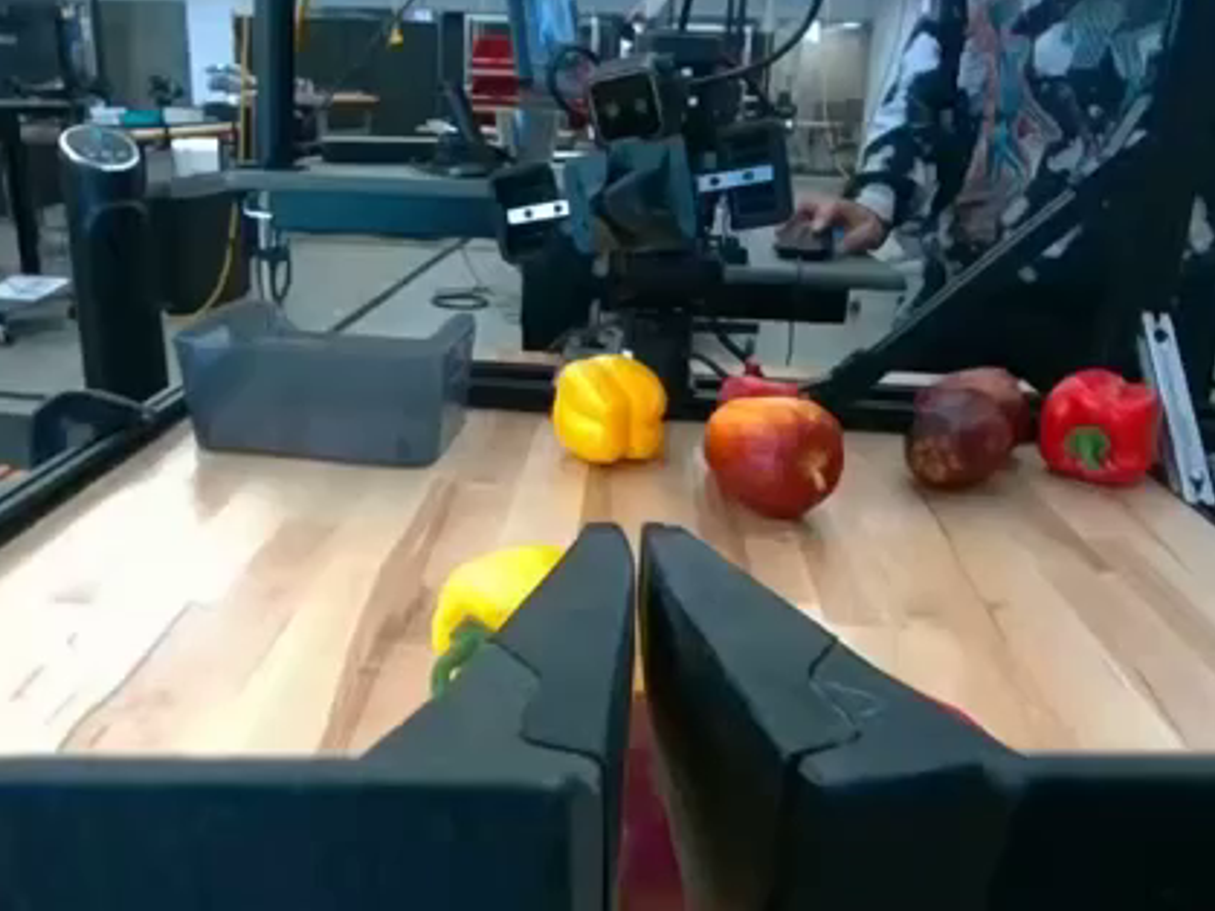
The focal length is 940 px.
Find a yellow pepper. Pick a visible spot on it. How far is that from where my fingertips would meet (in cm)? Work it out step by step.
Where the fingertips would meet: pixel (637, 562), depth: about 11.0 cm
Yellow pepper: pixel (610, 393), depth: about 64.6 cm
Ahead = object depth - fingertip depth = 64.6 - 11.0 = 53.6 cm
Right of the fingertips: about 3.1 cm
Down from the fingertips: about -2.2 cm
Distance = sqrt(ahead^2 + right^2 + down^2) = sqrt(53.6^2 + 3.1^2 + (-2.2)^2) = 53.7 cm
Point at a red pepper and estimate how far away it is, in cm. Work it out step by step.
Position in the image: (1100, 419)
Opposite edges: (1094, 483), (1106, 373)
Size in the image = sqrt((1106 - 1094)^2 + (483 - 373)^2) = 111 px
True size: about 7.6 cm
Depth = focal length * true size / size in the image = 940 * 7.6 / 111 = 64.4 cm
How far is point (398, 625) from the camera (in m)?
0.46
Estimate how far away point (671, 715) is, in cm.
8.7
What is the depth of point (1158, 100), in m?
0.66
